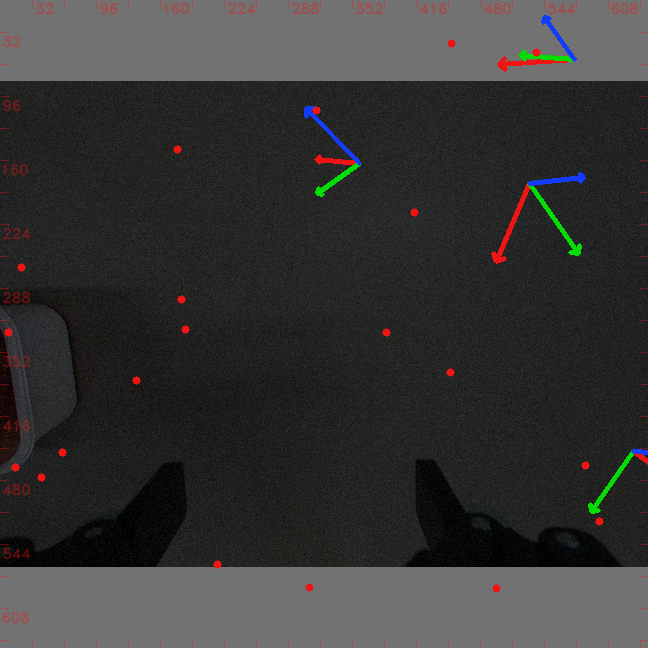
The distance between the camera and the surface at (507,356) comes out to 24 inches.
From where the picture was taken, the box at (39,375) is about 21 inches away.
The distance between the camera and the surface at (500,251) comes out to 23 inches.
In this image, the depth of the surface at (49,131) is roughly 23 inches.
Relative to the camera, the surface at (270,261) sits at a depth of 24 inches.
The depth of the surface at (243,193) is 23 inches.
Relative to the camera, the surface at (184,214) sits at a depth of 24 inches.
